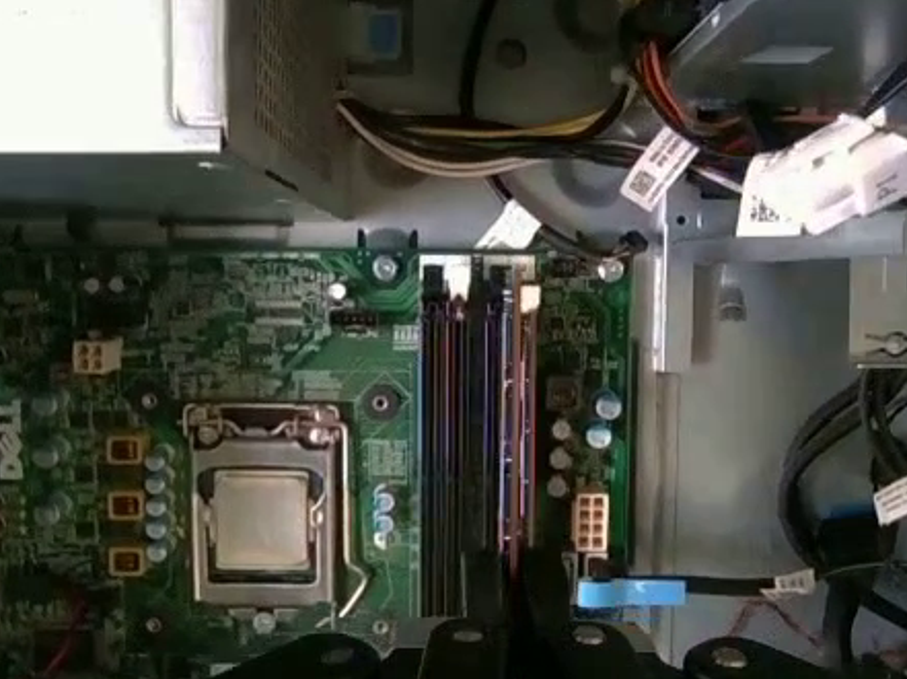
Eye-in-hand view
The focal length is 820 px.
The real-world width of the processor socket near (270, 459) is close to 47 mm.
